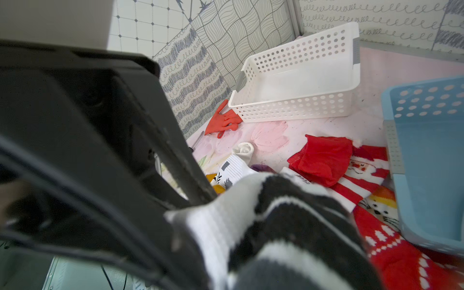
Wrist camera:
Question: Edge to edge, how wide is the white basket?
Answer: around 11.9 inches

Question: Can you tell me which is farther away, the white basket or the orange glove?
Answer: the orange glove

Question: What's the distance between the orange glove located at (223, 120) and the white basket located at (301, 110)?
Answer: around 9.9 inches

